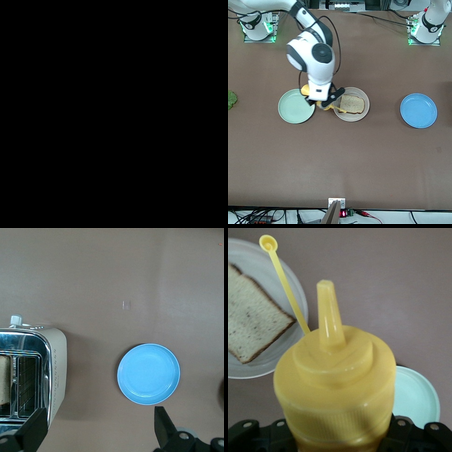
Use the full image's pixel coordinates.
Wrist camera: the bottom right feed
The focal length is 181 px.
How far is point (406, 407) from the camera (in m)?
0.346
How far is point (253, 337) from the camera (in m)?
0.275
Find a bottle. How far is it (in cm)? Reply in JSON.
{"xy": [337, 382], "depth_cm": 7.2}
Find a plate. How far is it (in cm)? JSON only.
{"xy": [273, 357], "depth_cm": 29.2}
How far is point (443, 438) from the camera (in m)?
0.098
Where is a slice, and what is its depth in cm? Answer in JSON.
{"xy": [245, 316], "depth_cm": 26.9}
